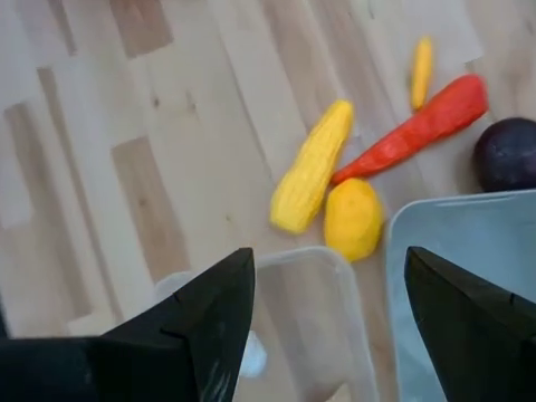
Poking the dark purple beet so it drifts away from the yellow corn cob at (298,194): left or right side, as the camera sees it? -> left
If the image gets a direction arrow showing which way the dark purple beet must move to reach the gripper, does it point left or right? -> left
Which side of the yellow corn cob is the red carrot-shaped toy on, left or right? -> right
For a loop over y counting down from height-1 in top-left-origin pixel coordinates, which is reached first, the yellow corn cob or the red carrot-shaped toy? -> the yellow corn cob
